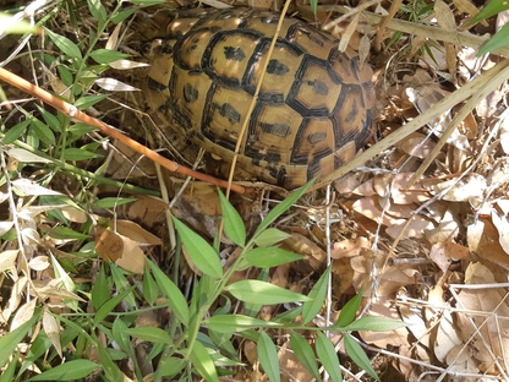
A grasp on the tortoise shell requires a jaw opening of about 114mm.
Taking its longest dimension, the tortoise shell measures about 172mm.
